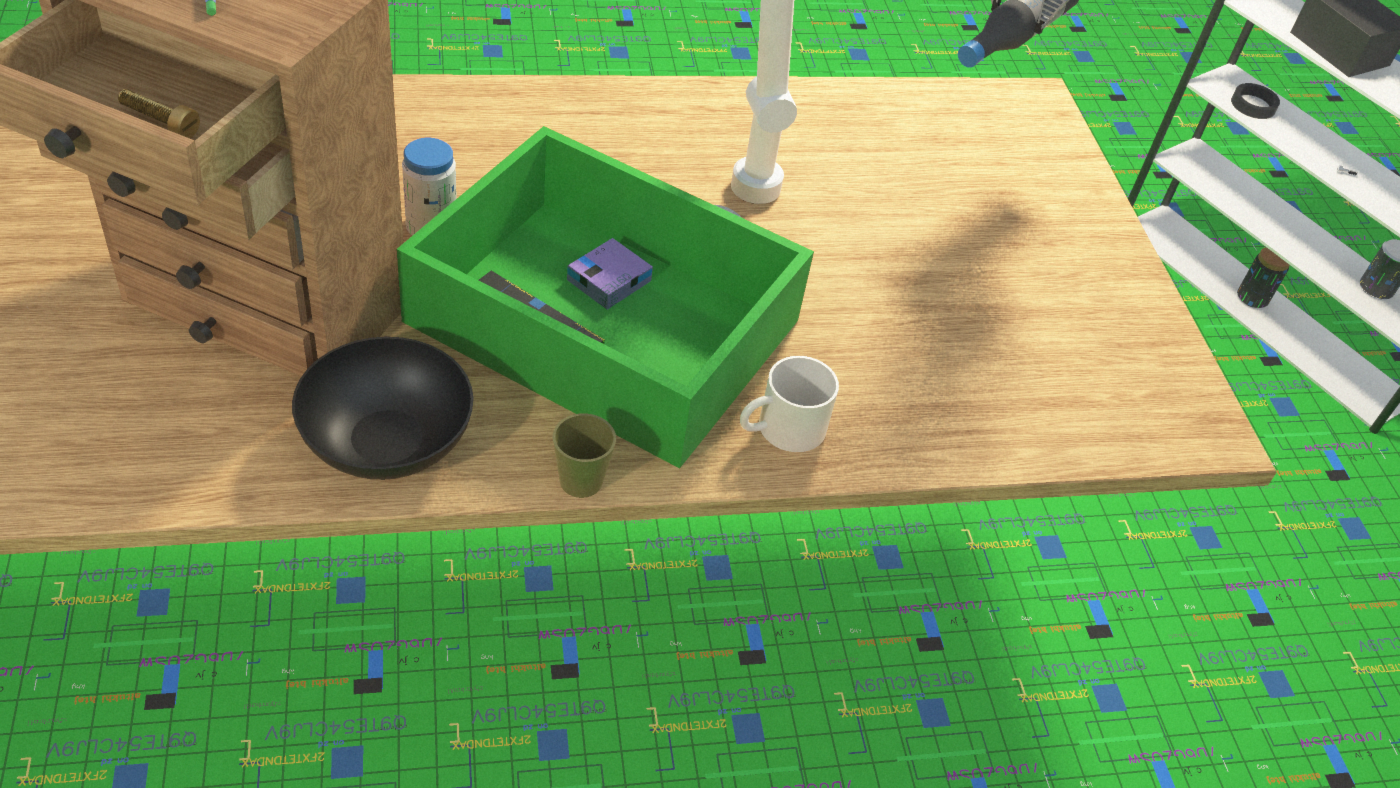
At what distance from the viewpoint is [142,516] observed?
4.736ft

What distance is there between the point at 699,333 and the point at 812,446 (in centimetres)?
22.1

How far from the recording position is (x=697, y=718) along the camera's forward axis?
2278mm

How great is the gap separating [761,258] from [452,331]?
0.391 m

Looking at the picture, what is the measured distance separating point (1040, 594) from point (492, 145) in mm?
1320

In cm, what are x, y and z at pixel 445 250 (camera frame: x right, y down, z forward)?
(-31.1, -17.5, 166.4)

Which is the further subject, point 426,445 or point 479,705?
point 479,705

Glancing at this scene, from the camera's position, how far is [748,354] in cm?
161.2

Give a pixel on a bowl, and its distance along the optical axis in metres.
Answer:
(383, 407), 1.575 metres

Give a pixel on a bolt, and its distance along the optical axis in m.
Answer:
(172, 117), 1.284 m

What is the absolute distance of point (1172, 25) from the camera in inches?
155.61

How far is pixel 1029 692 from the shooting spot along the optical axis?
93.87 inches

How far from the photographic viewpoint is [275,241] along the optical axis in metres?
1.428

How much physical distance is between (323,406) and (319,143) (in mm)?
323

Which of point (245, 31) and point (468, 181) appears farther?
point (468, 181)

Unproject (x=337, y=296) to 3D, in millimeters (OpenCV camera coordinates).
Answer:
(-403, -108, 1515)

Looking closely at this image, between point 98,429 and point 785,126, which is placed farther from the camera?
point 785,126

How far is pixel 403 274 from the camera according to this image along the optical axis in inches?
63.47

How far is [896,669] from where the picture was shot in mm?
2385
